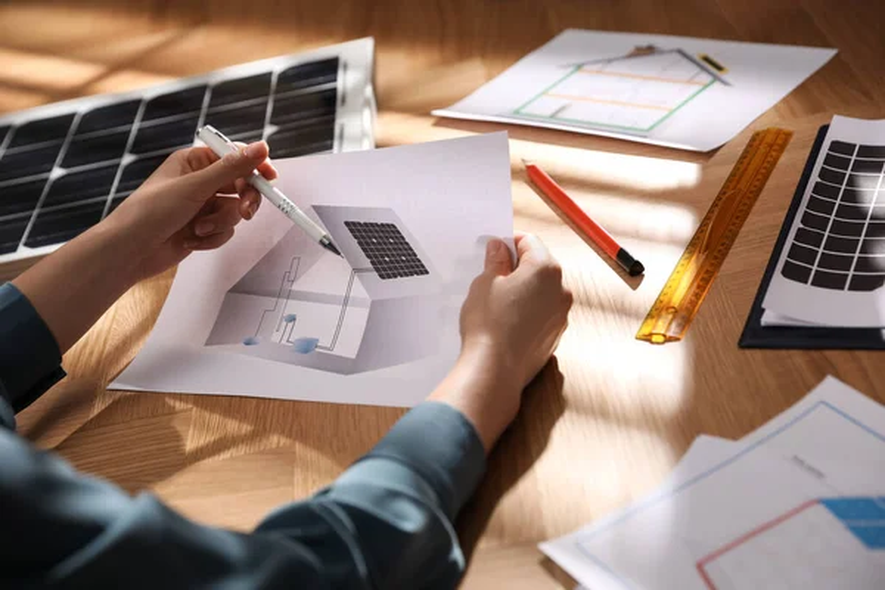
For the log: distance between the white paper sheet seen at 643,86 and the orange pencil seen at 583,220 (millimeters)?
207mm.
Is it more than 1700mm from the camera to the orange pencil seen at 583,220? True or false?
False.
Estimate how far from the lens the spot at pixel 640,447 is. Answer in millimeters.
910mm.
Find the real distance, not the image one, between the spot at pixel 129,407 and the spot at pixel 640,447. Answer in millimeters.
370mm.
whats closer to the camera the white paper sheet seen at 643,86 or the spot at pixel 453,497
The spot at pixel 453,497.
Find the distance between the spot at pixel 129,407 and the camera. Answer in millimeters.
1012mm.
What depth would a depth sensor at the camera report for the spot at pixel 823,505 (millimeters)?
844mm.
